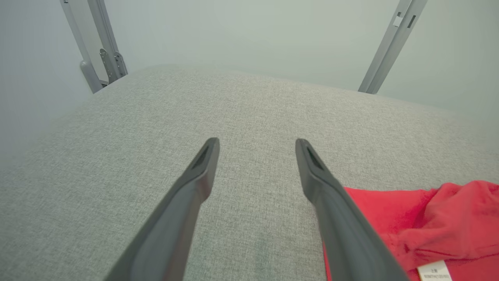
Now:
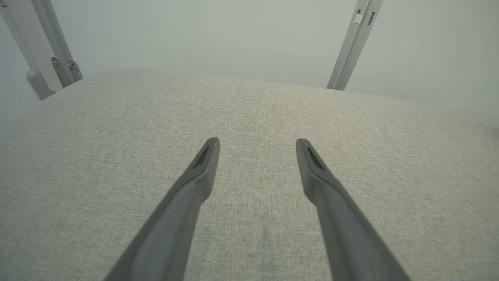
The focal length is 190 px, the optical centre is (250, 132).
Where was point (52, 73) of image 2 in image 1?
[99, 63]
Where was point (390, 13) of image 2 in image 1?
[433, 17]
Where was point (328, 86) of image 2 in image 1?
[360, 88]
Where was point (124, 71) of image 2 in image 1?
[170, 66]
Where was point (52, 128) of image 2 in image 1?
[116, 115]
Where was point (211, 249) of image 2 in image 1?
[255, 228]
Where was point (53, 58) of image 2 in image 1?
[101, 50]
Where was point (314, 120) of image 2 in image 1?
[348, 123]
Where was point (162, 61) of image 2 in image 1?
[198, 56]
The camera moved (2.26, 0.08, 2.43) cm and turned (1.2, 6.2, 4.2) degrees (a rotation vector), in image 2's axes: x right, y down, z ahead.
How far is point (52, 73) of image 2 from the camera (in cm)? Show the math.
In image 1: (99, 63)
Lens distortion: too large to triangulate
Depth: about 67.0 cm
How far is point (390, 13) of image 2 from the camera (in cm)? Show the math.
In image 1: (433, 17)
Lens distortion: too large to triangulate
Depth: about 55.7 cm
